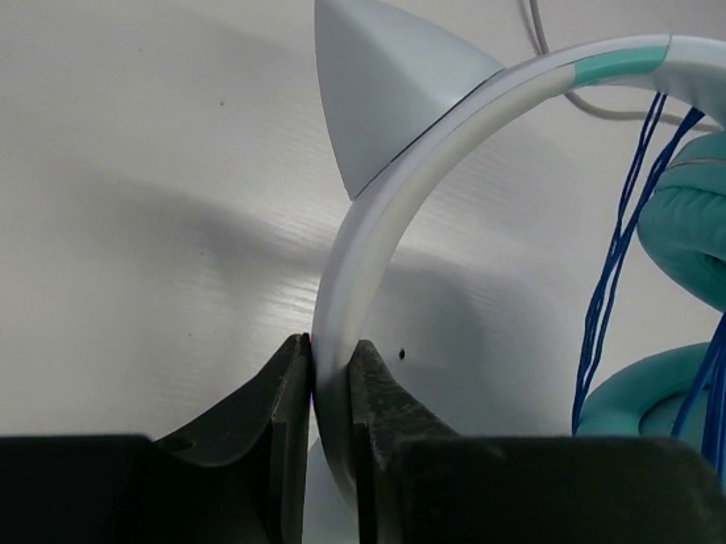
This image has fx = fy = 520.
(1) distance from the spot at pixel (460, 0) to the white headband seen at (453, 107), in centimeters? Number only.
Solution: 21.0
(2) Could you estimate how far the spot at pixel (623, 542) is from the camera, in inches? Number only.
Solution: 1.1
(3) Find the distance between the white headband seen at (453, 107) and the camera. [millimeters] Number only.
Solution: 115
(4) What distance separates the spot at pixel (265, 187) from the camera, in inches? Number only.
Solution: 8.7
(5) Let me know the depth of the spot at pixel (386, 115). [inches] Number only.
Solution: 4.7
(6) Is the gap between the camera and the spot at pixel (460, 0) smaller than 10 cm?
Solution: no
